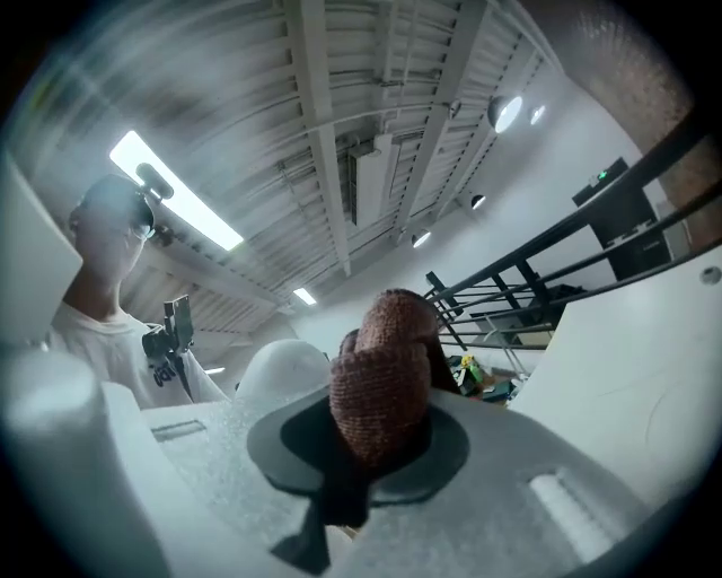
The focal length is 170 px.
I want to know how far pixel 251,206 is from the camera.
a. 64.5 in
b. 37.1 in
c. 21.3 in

a.

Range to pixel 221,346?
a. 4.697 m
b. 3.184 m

b.

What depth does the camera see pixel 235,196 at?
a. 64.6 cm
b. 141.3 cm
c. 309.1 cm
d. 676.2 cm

b.

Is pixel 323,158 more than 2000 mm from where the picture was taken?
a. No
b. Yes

a.

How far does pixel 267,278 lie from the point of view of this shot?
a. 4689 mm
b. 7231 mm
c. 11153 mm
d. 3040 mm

d.

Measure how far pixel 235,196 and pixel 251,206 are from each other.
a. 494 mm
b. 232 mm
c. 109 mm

b.

